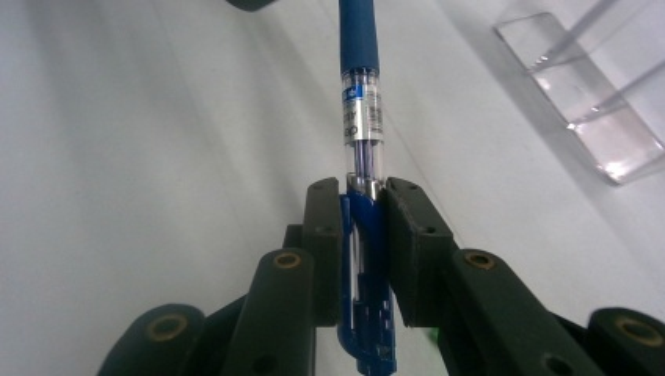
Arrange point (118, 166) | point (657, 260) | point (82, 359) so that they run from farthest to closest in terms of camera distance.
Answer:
point (657, 260), point (118, 166), point (82, 359)

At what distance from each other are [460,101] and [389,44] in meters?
0.054

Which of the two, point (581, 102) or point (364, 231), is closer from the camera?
point (364, 231)

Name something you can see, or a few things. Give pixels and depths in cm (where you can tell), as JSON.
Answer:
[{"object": "blue barrel", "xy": [359, 94], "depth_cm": 8.4}, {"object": "clear box", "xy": [581, 101]}]

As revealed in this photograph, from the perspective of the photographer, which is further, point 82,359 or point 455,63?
point 455,63

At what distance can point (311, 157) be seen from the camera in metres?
0.166

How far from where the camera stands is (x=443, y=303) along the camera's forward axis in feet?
0.232

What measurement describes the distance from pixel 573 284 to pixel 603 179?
0.229ft

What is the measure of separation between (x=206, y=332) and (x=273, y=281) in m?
0.014

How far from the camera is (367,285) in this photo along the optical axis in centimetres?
8.2

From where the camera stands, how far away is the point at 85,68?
0.163 meters

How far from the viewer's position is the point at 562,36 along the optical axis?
0.767ft

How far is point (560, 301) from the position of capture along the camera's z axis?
16.0cm

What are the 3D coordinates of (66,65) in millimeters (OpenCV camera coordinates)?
(-126, -58, 161)

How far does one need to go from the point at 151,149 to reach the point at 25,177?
1.90 inches

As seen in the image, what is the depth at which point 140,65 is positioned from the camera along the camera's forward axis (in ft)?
0.553

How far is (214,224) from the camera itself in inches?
5.74

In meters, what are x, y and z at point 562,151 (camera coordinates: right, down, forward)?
(0.133, -0.021, 0.196)
